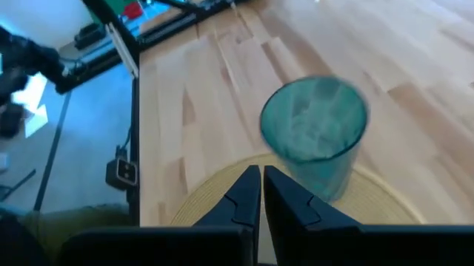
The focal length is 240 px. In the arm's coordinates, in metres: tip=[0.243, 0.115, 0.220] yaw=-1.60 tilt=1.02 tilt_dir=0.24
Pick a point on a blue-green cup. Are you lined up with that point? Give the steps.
Blue-green cup: pixel (315, 133)
Where the gripper would land if lowered vertically: (327, 250)
Offset right in the image ~ 0.017 m (measured in the arm's xy plane; from this camera angle, the point appears left of the landing spot)
Offset up in the image ~ 0.109 m
Image right, in the arm's axes = (cos(yaw), sin(yaw)) = (cos(-1.60), sin(-1.60)) = (-0.029, -1.000)
Image up, in the arm's axes = (-sin(yaw), cos(yaw)) = (1.000, -0.029)
Move = offset right * image right + offset up * image up = 0.017 * (-0.029, -1.000) + 0.109 * (1.000, -0.029) = (0.109, -0.020) m
Goal = tip + move = (0.243, 0.115) + (0.109, -0.020) = (0.352, 0.095) m
Distance to move = sqrt(0.109**2 + (-0.020)**2) = 0.111 m
Lined up (within 0.02 m)? 0.111 >= 0.02, so no
